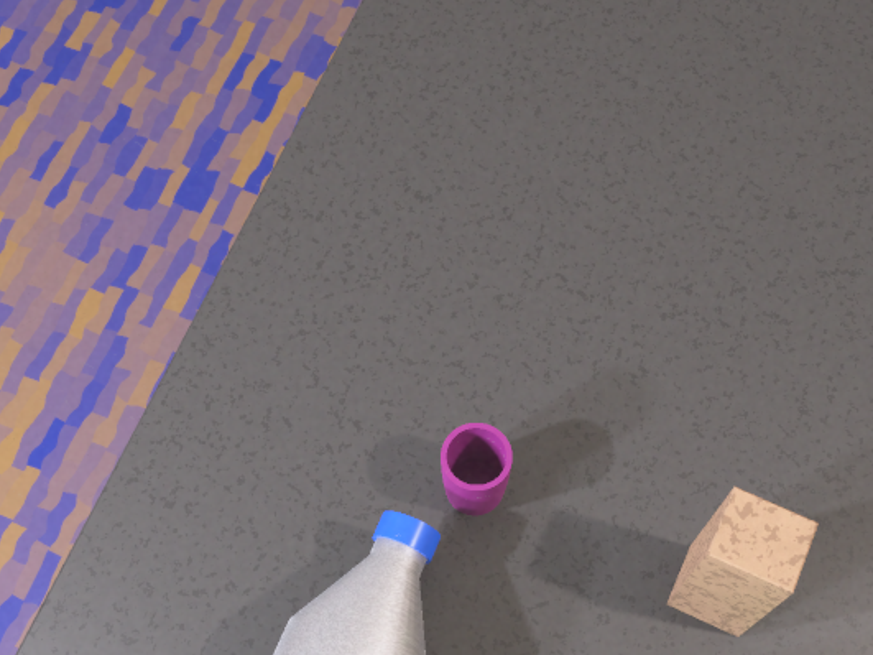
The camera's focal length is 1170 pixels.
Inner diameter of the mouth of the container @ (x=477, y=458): 2.9 cm
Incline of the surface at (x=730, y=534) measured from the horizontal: 0 deg
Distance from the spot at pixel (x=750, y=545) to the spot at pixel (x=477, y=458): 16.1 cm
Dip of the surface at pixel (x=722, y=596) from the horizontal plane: 90 deg
